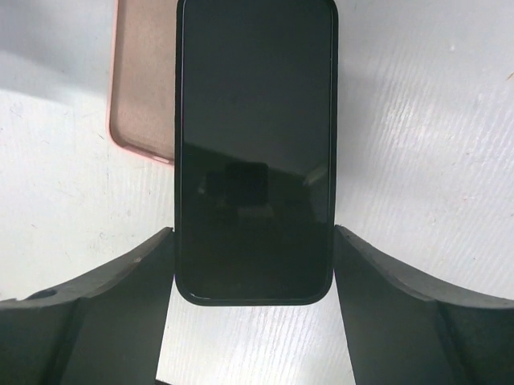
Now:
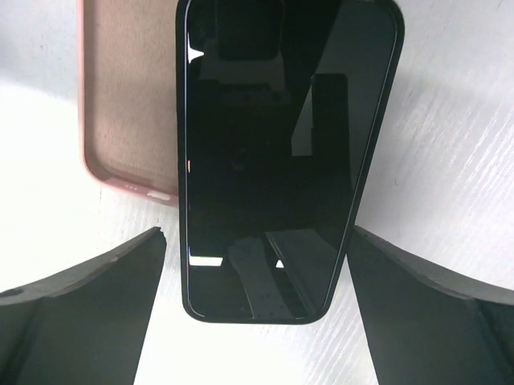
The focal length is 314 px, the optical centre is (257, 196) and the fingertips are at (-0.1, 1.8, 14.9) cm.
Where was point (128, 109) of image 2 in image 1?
[143, 94]
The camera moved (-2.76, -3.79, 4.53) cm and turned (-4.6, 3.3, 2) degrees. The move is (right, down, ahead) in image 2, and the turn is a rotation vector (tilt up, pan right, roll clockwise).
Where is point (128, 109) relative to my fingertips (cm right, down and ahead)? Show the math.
Same point in image 1: (143, 94)
Lens distortion: small
Corrected for the turn = (143, 94) rotated by (4.6, -3.3, -2) degrees = (114, 67)
Disparity in y = 67 - 109 = -42 px
Pixels from centre = 67 - 196 = -129 px
Depth = (focal length * move down - pixels from centre * move ahead) / disparity = (314 * (-3.79) - (-129) * 4.53) / (-42) = (-1190.06 - (-584.37)) / (-42) = -605.69 / (-42) = 14.4 cm
Right of the camera = (x - centre x) * depth / focal length = (128 - 257) * 14.4 / 314 = -5.9 cm
Down from the camera = (y - centre y) * depth / focal length = (109 - 196) * 14.4 / 314 = -4.0 cm
From the fingertips = (right, down, depth) - fingertips = (-5.9, -4.0, 14.4) - (-0.1, 1.8, 14.9) = (-5.8, -5.8, -0.5) cm
Would the fingertips close on that exact spot? no
